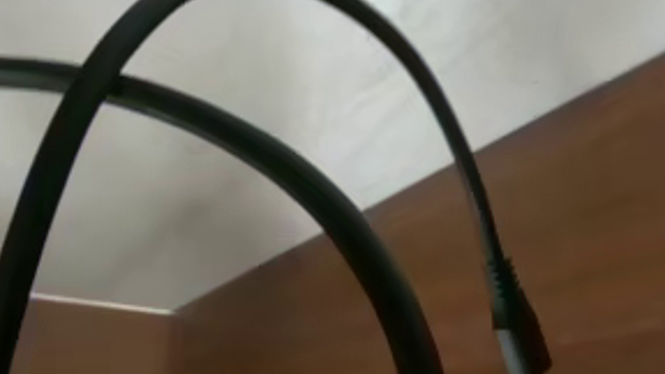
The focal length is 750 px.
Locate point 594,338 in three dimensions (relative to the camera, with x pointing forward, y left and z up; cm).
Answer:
(42.3, -14.5, -8.4)

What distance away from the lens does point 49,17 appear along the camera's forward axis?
385 mm

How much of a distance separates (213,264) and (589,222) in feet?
1.545

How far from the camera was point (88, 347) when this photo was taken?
0.962m

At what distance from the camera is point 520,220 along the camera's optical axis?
49.1 centimetres

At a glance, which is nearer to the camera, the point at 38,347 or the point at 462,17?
the point at 462,17

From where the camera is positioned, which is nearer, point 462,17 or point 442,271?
point 462,17

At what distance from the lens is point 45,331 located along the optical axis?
0.942 meters

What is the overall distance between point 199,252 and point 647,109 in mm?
480

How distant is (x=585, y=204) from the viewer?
450 mm

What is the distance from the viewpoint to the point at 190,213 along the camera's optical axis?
0.670 metres

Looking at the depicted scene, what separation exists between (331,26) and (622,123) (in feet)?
0.584

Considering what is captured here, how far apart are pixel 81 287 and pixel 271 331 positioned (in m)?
0.301

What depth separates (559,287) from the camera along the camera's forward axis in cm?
45.2

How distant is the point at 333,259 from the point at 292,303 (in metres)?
0.079

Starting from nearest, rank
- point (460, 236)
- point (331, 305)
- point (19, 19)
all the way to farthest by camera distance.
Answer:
point (19, 19) → point (460, 236) → point (331, 305)

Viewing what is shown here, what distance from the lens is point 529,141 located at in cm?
50.0

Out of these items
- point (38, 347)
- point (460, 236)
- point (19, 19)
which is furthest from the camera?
point (38, 347)

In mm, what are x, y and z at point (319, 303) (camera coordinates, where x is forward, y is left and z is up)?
(683, 13, -107)

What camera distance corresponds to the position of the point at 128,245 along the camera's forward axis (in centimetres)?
76.1

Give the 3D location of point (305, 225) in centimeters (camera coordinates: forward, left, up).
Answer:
(68.8, 2.5, -3.5)

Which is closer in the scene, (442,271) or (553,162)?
(553,162)

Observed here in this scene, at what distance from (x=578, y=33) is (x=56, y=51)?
287 millimetres
